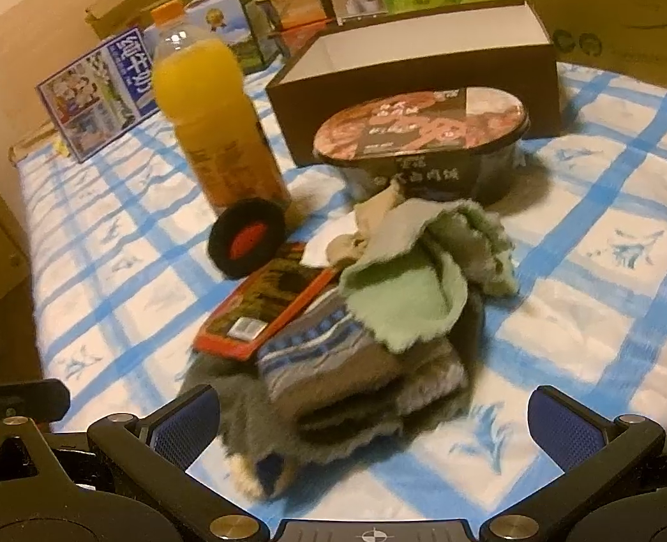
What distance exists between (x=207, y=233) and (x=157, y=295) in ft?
0.333

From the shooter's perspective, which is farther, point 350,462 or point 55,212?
point 55,212

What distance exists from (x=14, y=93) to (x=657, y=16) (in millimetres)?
1929

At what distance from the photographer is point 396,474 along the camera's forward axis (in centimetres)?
28.1

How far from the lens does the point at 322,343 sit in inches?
12.79

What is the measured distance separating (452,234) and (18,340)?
167.4 centimetres

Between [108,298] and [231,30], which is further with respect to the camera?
[231,30]

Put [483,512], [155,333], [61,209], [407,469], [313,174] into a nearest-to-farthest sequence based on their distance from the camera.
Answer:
[483,512] < [407,469] < [155,333] < [313,174] < [61,209]

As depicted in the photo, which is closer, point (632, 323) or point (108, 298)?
point (632, 323)

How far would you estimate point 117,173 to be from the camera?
33.12 inches

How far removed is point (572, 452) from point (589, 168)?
425mm

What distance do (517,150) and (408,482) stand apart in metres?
0.308

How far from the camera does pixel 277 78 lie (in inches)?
22.73

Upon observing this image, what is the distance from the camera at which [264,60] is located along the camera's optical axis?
1039 millimetres

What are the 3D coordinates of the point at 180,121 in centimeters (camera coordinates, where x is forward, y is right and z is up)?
(42.5, -14.8, 14.2)

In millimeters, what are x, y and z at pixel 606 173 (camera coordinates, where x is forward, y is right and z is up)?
(424, 276, 101)

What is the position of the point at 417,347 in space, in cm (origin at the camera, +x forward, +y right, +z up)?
(28.6, 5.1, -4.7)

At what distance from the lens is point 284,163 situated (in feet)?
2.105

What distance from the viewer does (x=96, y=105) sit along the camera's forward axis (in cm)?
97.2

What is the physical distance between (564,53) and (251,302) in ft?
1.960

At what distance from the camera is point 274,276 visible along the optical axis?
1.458ft

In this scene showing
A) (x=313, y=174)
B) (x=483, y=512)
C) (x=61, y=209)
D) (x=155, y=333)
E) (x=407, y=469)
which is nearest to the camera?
(x=483, y=512)

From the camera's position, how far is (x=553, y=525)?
0.177ft
